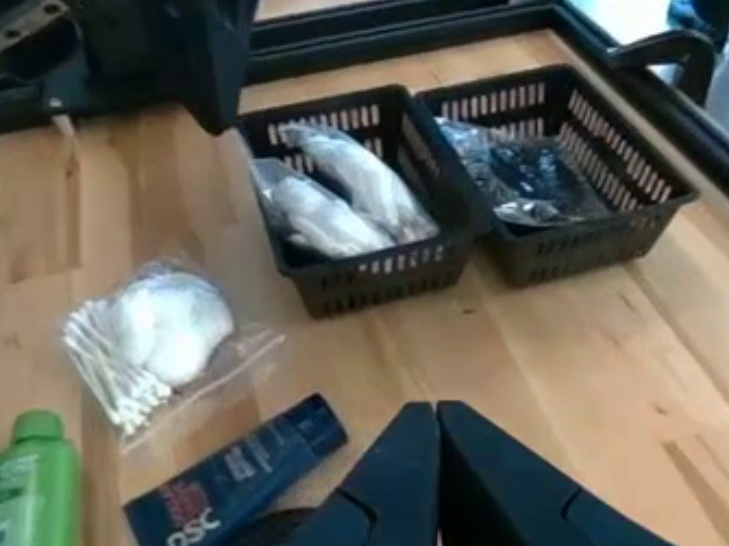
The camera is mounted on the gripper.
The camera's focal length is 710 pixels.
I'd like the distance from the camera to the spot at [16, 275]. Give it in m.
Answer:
~0.437 meters
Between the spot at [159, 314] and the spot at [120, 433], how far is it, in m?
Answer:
~0.064 meters
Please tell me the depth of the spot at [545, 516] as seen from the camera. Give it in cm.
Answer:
~6.7 centimeters
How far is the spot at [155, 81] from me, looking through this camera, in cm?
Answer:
~56.6 centimeters
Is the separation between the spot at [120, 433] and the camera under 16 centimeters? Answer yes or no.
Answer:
no
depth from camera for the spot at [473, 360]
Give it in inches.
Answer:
~14.5 inches
